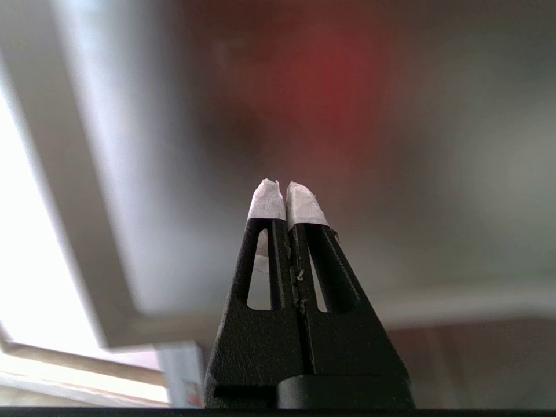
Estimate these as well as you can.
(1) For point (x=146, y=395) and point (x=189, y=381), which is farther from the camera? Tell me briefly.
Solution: Point (x=146, y=395) is the more distant one.
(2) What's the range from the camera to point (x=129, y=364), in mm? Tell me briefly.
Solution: Roughly 1055 mm from the viewpoint.
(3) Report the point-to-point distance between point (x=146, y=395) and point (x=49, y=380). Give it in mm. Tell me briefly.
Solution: Somewhere around 330 mm.
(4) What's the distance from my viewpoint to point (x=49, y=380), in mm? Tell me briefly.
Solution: Its depth is about 1112 mm.
